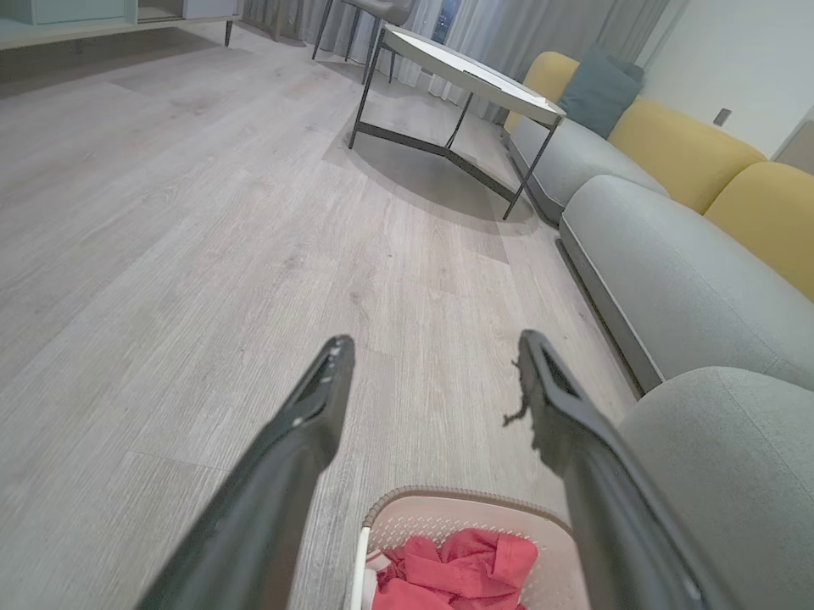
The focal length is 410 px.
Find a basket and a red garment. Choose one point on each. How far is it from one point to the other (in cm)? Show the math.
Basket: pixel (417, 511), depth ~ 49.0 cm
Red garment: pixel (466, 577), depth ~ 49.0 cm
Gap across the image ~ 10.2 cm
Depth gap = 49.0 - 49.0 = 0.0 cm
Total distance = sqrt(gap across the image**2 + depth gap**2) = sqrt(10.2**2 + 0.0**2) = 10.2 cm
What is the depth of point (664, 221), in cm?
128.5
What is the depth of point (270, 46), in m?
2.53
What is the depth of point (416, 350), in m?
0.90
